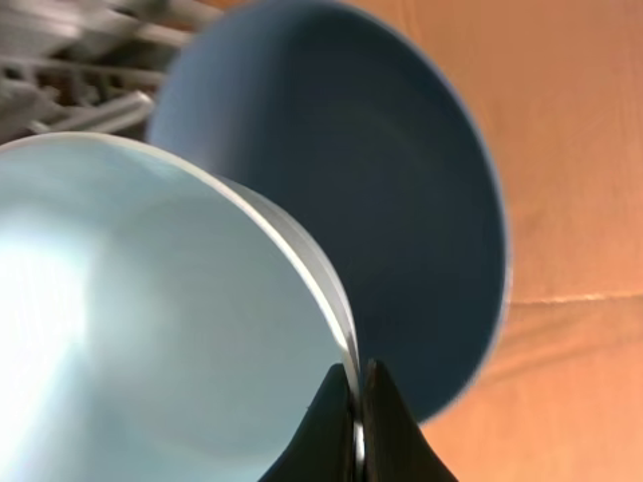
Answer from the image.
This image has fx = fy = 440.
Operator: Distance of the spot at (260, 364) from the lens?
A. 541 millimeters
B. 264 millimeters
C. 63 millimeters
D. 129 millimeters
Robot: D. 129 millimeters
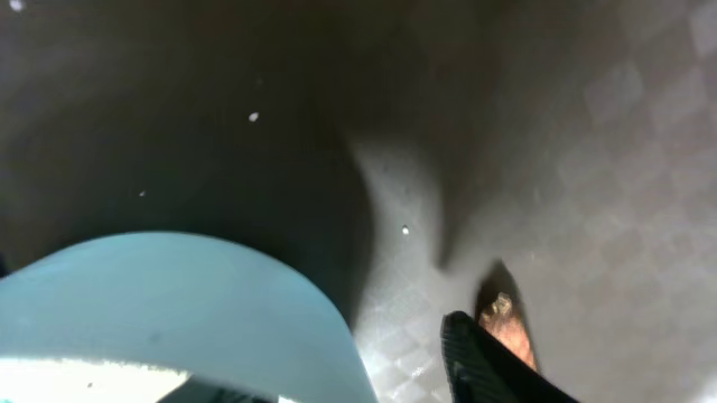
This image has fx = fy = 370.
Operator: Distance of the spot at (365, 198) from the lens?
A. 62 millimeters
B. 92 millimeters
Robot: B. 92 millimeters
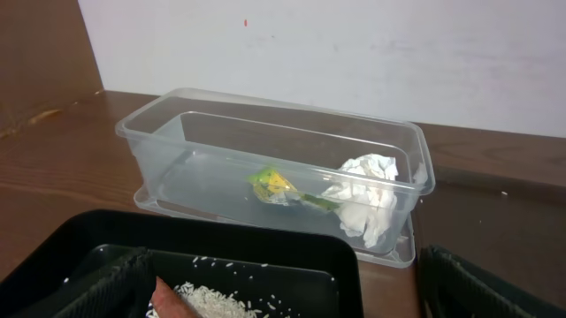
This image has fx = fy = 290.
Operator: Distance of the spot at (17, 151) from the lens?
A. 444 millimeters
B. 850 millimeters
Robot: A. 444 millimeters
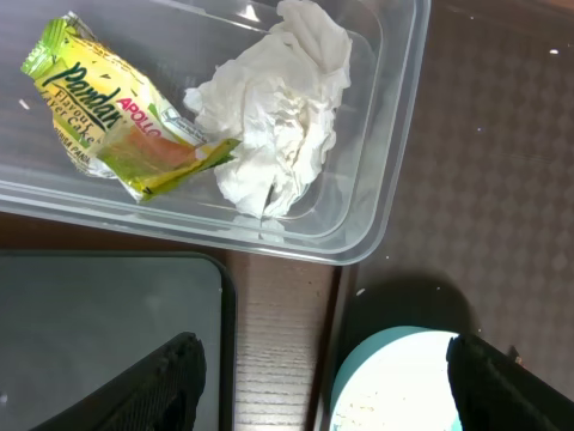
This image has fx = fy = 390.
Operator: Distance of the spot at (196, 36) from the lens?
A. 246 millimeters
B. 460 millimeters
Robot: A. 246 millimeters
